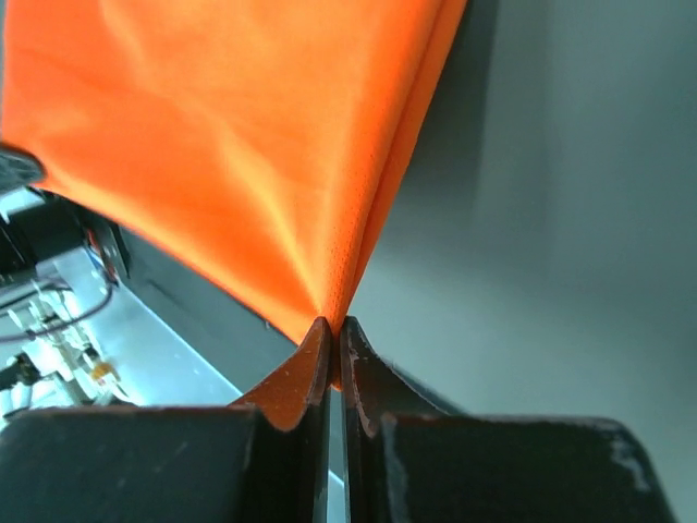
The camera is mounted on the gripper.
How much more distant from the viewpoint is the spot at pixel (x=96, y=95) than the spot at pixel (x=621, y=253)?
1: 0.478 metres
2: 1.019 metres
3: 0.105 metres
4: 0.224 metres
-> 3
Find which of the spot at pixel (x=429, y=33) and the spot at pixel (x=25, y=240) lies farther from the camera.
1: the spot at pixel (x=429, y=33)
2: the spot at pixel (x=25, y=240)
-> 2
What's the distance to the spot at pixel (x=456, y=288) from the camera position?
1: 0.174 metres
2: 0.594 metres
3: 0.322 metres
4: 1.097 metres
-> 1
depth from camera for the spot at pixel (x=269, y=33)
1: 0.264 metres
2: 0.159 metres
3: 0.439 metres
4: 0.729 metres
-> 2
